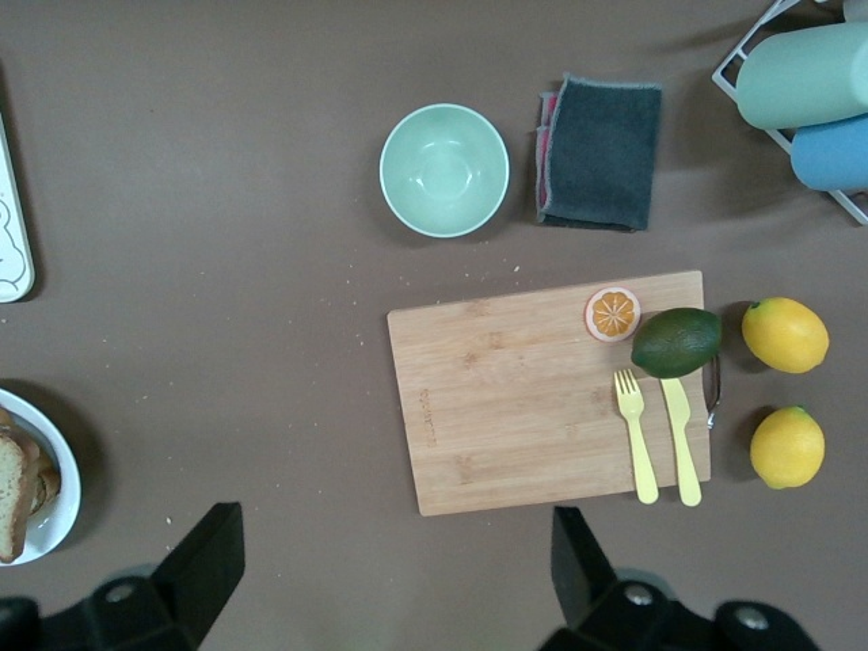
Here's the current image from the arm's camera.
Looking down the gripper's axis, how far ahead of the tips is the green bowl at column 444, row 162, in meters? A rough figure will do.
0.38m
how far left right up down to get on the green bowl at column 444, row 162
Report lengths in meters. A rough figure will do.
right by 0.02m; up by 0.18m
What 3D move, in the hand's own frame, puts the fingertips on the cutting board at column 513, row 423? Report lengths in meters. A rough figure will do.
right by 0.10m; down by 0.09m; forward by 0.40m
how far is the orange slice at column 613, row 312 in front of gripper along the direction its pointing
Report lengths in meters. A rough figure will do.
0.38m
